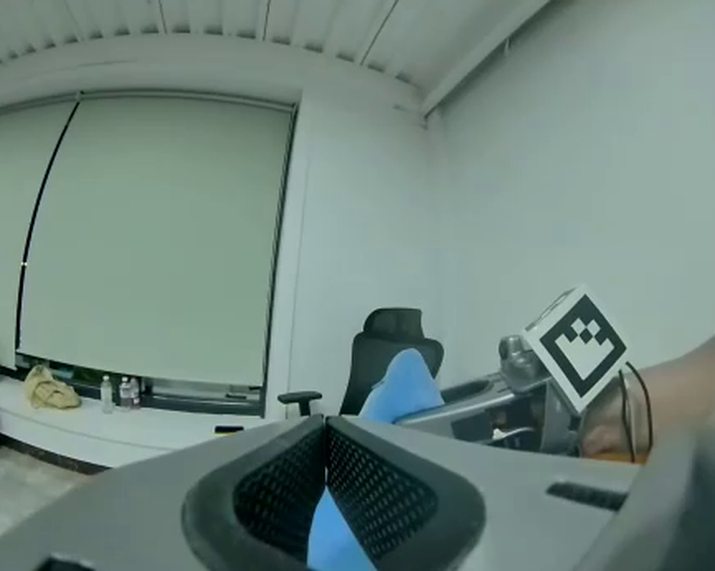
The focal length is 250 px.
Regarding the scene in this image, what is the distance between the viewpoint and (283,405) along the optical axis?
118.2 cm

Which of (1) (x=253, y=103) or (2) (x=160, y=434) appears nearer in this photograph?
(2) (x=160, y=434)

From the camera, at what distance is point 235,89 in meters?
1.345

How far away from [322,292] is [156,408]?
1242mm

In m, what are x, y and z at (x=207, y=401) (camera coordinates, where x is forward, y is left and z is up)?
(1.299, 0.929, -0.740)

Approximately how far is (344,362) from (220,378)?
71.0cm

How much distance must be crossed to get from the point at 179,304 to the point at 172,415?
0.665 m

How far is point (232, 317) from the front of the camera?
127.2 centimetres

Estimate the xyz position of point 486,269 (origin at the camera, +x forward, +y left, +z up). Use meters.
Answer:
(1.336, -0.711, 0.089)

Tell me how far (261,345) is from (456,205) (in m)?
1.502

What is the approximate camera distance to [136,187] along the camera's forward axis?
109.3cm

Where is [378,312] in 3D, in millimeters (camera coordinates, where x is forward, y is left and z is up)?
(1327, -115, -144)

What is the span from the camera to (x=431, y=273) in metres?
1.618

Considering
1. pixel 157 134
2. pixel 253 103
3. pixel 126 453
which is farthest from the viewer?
pixel 253 103

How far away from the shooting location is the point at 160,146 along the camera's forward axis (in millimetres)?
1168

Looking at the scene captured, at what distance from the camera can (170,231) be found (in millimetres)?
1169

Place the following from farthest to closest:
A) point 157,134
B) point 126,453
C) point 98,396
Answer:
point 157,134, point 98,396, point 126,453

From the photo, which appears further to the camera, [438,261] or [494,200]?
[438,261]

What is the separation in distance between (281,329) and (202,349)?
481 millimetres

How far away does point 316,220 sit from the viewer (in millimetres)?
1365

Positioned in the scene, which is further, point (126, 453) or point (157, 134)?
point (157, 134)

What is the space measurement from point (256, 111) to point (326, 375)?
70.60 inches

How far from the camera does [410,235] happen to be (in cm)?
159.1
